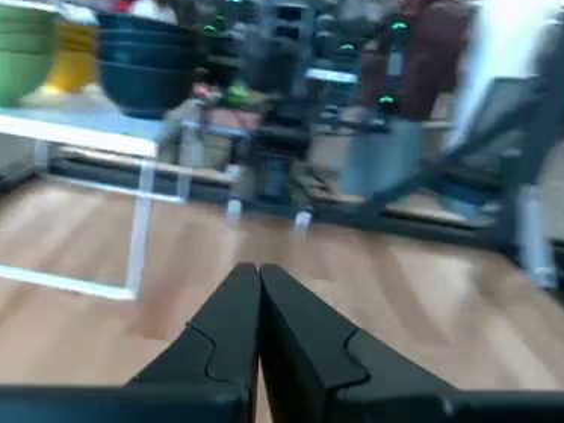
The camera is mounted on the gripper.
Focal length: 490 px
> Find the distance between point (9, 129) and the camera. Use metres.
0.400 metres
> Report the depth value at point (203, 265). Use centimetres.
55.9 centimetres
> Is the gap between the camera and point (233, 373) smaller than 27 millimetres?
no
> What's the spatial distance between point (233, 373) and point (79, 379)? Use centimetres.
32.8 centimetres
